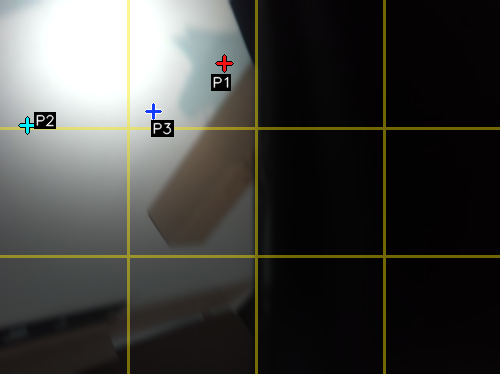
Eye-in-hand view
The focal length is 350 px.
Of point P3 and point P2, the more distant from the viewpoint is point P3.
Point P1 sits 39.3 centimetres from the camera.
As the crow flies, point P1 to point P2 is 20.4 centimetres.
